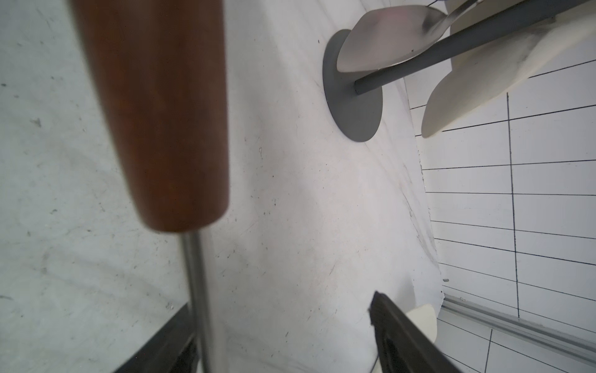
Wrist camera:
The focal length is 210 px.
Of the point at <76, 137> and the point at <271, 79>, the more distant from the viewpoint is the point at <271, 79>.
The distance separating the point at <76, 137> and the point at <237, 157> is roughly 0.099 metres.
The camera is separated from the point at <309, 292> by 0.237 metres.
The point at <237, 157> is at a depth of 0.182 metres.
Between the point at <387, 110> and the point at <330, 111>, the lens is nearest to the point at <330, 111>.
